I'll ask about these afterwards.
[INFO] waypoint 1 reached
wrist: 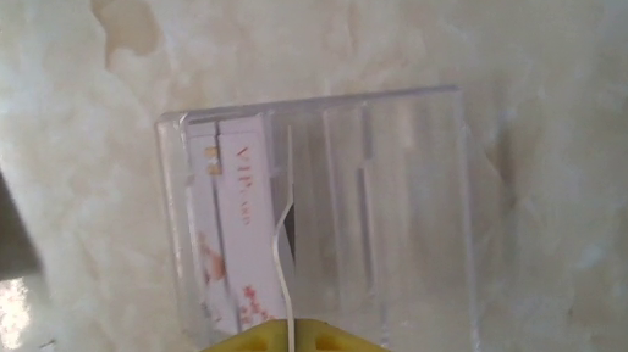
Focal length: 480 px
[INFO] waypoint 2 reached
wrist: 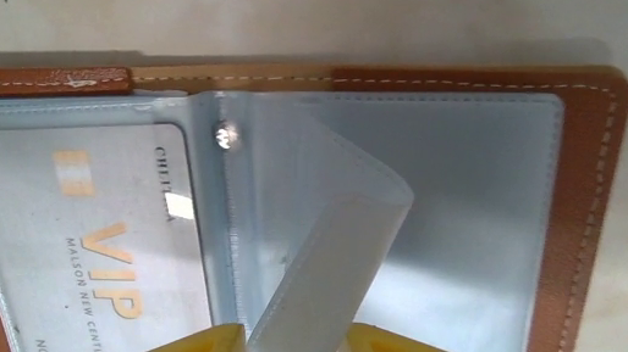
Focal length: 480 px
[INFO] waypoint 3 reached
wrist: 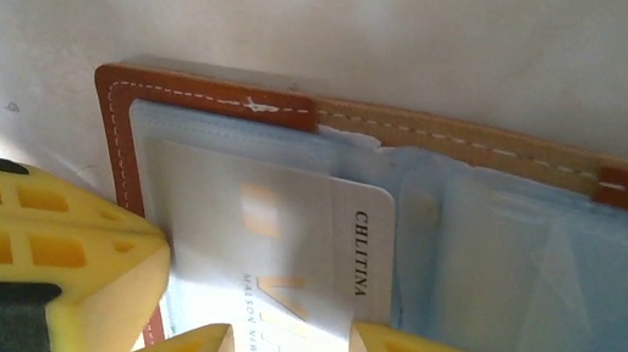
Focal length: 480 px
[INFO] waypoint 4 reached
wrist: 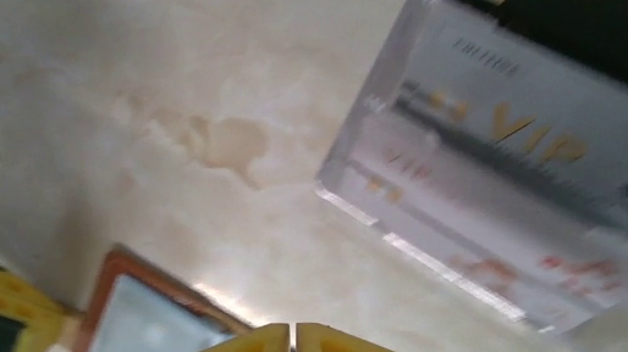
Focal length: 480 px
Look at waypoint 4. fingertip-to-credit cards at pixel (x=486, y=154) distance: 9 centimeters.
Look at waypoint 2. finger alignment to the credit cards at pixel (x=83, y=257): 5 centimeters to the left and 0 centimeters up.
